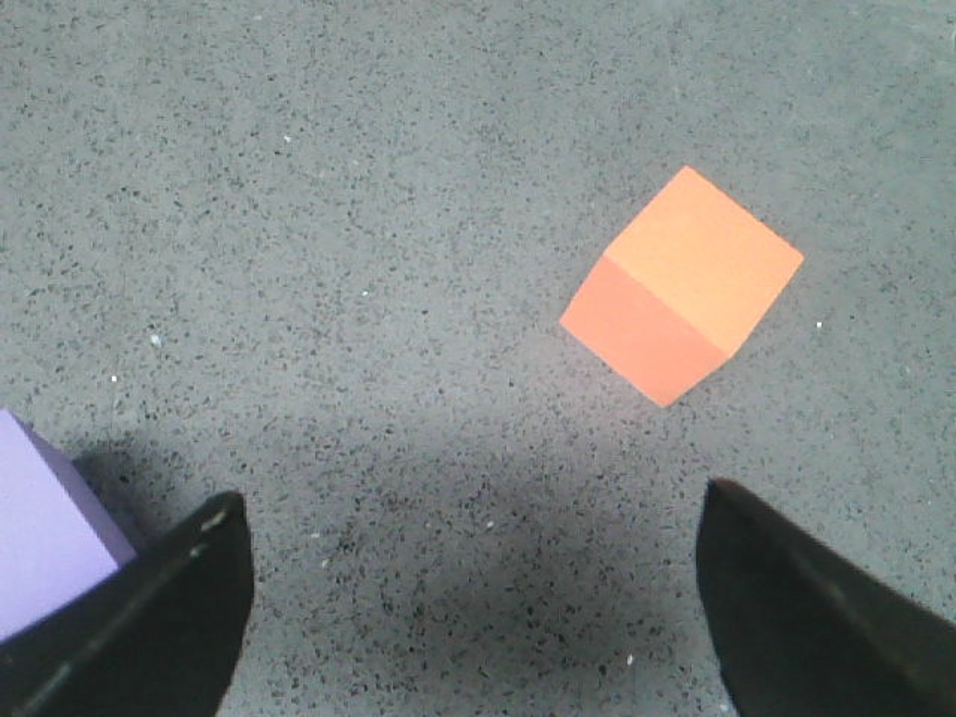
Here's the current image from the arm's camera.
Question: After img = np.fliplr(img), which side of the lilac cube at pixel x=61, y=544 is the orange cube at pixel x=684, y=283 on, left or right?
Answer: left

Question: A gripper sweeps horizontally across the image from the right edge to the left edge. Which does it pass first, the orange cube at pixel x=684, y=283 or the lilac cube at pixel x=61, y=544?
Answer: the orange cube

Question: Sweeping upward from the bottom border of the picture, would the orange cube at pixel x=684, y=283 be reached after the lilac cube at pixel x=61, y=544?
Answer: yes

